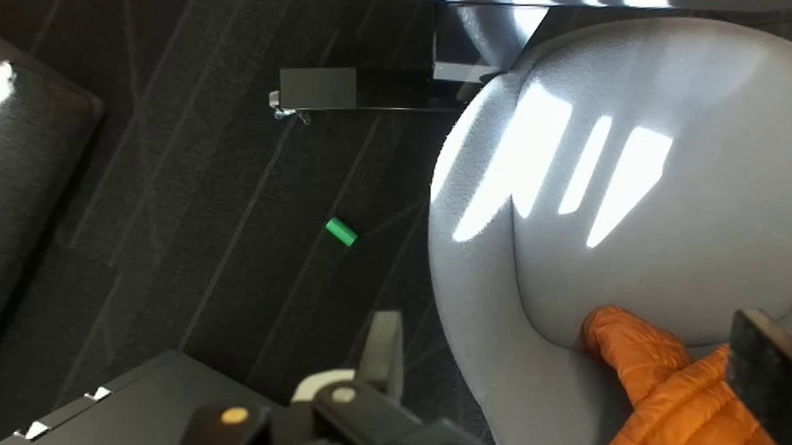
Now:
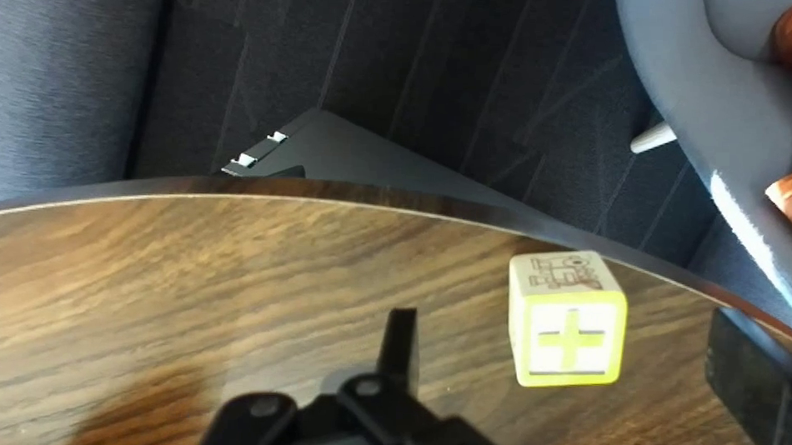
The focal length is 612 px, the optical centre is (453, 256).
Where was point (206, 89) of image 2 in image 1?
[67, 322]
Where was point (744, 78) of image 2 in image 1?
[555, 369]
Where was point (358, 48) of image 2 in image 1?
[227, 295]
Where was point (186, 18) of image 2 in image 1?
[60, 255]
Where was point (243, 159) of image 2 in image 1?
[32, 429]
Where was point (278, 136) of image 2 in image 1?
[100, 392]
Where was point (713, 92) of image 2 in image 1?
[522, 384]
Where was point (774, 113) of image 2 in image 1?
[580, 407]
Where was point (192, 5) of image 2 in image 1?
[70, 244]
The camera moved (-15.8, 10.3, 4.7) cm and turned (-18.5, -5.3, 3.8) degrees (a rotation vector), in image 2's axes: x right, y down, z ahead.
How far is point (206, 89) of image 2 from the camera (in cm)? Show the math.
In image 1: (67, 322)
Lens distortion: small
Without the rotation = (67, 322) rotated by (18.5, 5.3, -3.8) degrees = (137, 147)
Disparity in x = 137 − 206 = -69 px
Pixels from centre = 137 − 453 = -316 px
Depth = (focal length × move right − pixels from centre × move ahead) ÷ disparity = (612 × (-15.8) − (-316) × 4.7) ÷ (-69) = (-9669.6 − (-1485.2)) ÷ (-69) = -8184.4 ÷ (-69) = 118.6 cm
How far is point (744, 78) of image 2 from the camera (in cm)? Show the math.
In image 1: (555, 369)
Lens distortion: small
Without the rotation = (555, 369) rotated by (18.5, 5.3, -3.8) degrees = (615, 161)
Disparity in x = 615 − 744 = -129 px
Pixels from centre = 615 − 453 = 162 px
Depth = (focal length × move right − pixels from centre × move ahead) ÷ disparity = (612 × (-15.8) − 162 × 4.7) ÷ (-129) = (-9669.6 − 761.4) ÷ (-129) = -10431 ÷ (-129) = 80.9 cm
